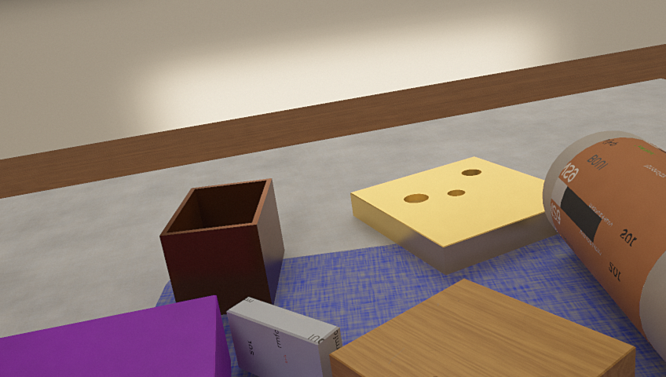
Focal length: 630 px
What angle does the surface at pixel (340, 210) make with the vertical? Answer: 90°
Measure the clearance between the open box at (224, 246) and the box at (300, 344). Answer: 42 mm
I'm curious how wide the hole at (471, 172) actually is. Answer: 15 mm
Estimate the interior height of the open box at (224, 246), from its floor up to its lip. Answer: 49 mm
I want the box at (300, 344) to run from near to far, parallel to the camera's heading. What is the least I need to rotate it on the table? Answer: 48°
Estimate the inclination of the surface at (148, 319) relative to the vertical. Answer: 90°
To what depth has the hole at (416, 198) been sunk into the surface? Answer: 5 mm
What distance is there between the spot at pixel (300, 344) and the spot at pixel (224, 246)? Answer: 94 mm
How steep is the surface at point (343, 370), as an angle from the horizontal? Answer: 90°
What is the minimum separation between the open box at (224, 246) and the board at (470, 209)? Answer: 63 mm
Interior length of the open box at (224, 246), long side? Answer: 70 mm
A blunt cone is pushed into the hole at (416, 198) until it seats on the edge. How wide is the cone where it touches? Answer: 17 mm
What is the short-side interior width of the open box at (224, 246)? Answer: 47 mm
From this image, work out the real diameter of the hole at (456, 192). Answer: 12 mm
